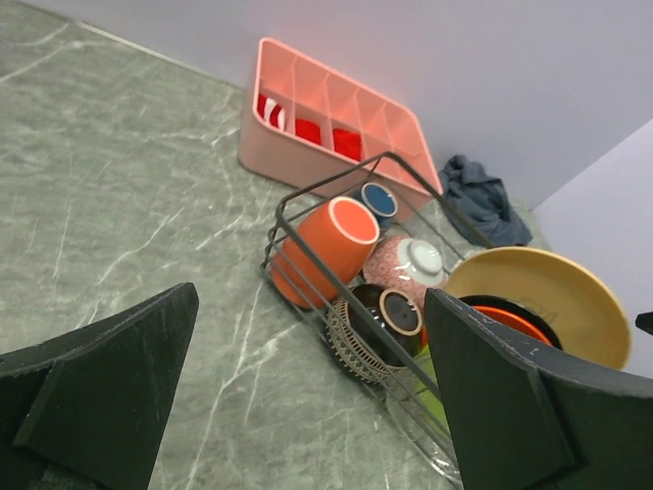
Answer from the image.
From the jaws, the tan plate at x=558, y=290 is off to the right as seen in the photo.
With respect to the orange mug, the fingertips show up on the left side of the frame.
